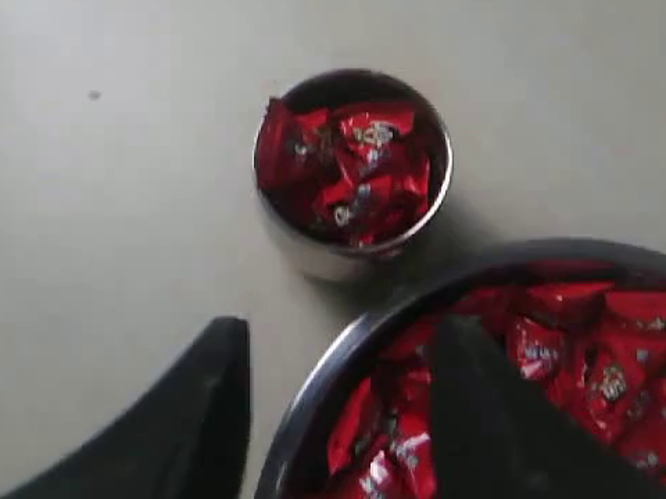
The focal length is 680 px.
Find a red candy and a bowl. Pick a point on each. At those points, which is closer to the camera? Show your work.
Red candy: pixel (534, 347), depth ~ 26.8 cm
Bowl: pixel (294, 471), depth ~ 24.1 cm
Depths: 24.1 < 26.8
Closer: bowl
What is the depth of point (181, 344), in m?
0.284
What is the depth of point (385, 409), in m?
0.263
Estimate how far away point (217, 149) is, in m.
0.306
